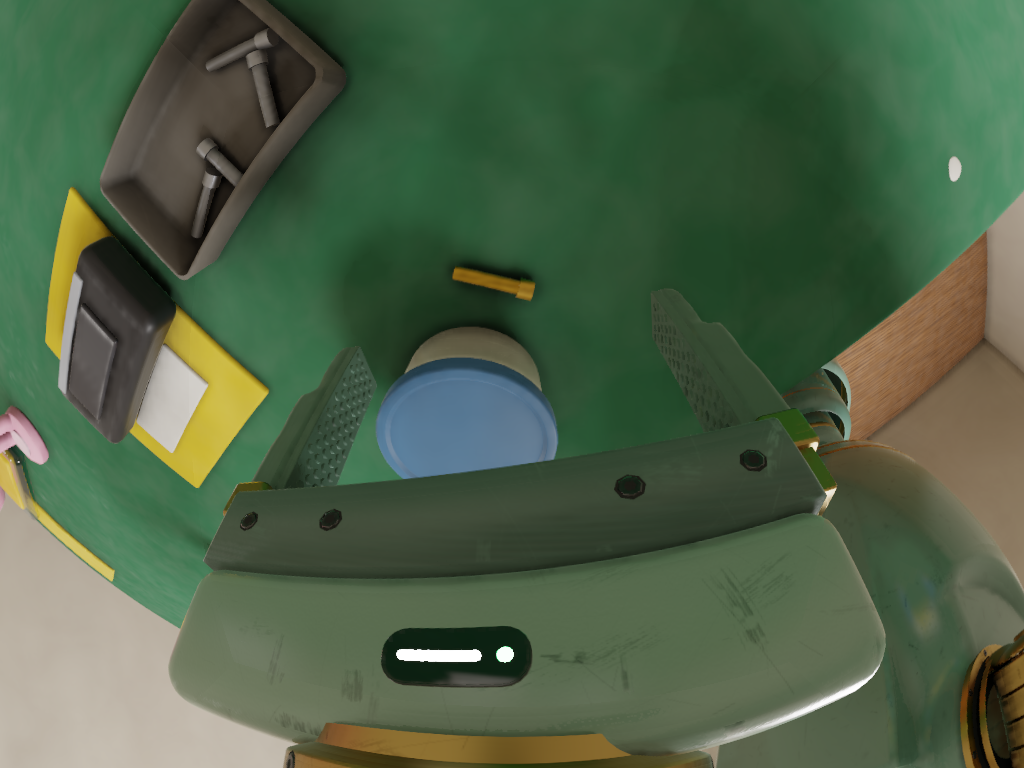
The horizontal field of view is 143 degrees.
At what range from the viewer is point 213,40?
11.2cm

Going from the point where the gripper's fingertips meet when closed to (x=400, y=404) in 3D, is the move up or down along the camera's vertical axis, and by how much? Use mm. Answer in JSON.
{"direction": "down", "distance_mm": 26}

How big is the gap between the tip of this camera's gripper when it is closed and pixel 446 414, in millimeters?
53

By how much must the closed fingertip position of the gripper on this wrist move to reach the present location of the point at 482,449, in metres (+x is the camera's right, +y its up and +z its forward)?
(-0.012, -0.048, 0.046)

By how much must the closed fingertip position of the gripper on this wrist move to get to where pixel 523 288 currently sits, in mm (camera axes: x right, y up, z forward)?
(8, 29, 40)

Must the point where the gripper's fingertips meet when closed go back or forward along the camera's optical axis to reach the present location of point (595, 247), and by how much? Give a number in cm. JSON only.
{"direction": "forward", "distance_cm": 3.7}

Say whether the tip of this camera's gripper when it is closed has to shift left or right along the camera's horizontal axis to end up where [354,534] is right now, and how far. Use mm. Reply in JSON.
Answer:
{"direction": "left", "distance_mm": 23}

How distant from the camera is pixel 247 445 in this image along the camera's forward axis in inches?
10.55

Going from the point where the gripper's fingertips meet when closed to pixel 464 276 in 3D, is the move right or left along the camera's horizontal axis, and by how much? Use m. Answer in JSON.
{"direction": "left", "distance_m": 0.020}

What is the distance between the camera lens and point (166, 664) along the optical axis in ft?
3.296

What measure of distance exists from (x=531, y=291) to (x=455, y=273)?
0.037 metres

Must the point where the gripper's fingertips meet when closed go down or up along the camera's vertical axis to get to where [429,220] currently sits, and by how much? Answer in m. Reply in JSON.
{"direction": "up", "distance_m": 0.060}

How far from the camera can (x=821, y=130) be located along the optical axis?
0.465 feet

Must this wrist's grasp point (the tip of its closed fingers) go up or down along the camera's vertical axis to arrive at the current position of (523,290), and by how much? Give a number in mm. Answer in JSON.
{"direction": "up", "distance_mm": 28}

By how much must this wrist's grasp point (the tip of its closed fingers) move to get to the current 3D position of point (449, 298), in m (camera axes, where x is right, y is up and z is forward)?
(-0.029, 0.027, 0.052)

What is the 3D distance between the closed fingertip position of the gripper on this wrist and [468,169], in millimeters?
83

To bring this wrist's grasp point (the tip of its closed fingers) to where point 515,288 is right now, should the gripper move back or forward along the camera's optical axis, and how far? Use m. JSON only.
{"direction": "forward", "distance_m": 0.041}

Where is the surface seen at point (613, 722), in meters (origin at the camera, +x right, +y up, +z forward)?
(0.011, -0.036, 0.032)
